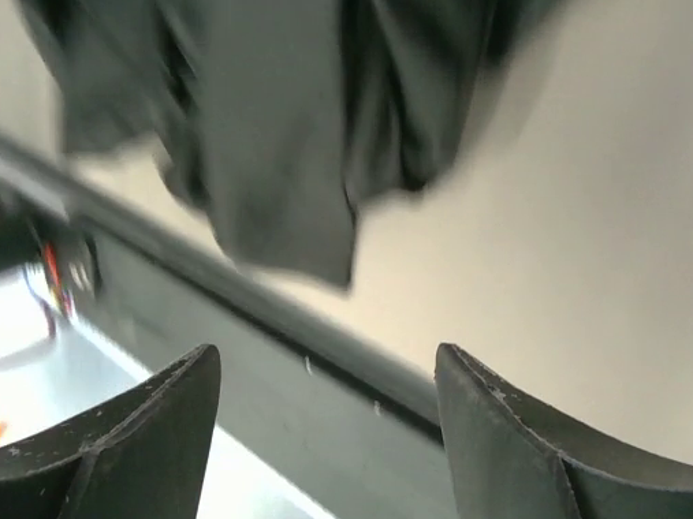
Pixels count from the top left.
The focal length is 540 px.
### What's the camera depth reading for the black t-shirt at pixel column 272, row 96 in cm? Just the number.
22.3

### Find the distance between point column 402, row 428 and the camera. Report lengths in cm. Just the number.
30.9

### Next, the distance between the black t-shirt at pixel column 272, row 96 and point column 402, row 428. Report lengths in cm. Just the number.
19.7

### I need to know: is point column 518, row 47 nearer the camera than point column 546, row 391 is? Return a boolean.
True

### Is point column 438, row 179 nearer the camera than point column 125, row 205, or is it the reverse?
point column 438, row 179

### How far back from the lens is point column 369, row 400 in cm? Just the number.
31.9

### How far away from the viewer does point column 521, row 273 sit in cm? Just the number.
23.6

